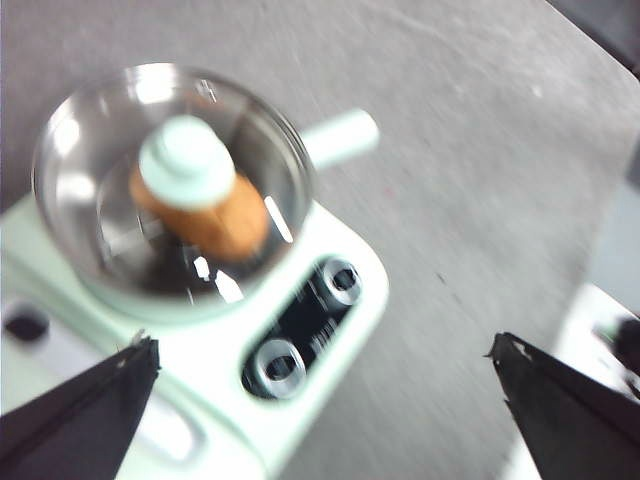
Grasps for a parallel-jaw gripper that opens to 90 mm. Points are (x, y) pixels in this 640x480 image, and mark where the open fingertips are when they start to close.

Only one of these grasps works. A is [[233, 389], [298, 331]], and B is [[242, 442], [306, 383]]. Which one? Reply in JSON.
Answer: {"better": "A", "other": "slips"}

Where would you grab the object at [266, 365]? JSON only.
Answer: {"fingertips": [[243, 394], [304, 346]]}

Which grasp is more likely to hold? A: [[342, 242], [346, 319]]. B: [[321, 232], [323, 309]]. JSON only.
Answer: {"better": "A", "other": "slips"}

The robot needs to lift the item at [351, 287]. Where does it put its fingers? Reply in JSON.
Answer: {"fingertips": [[337, 235], [344, 326]]}

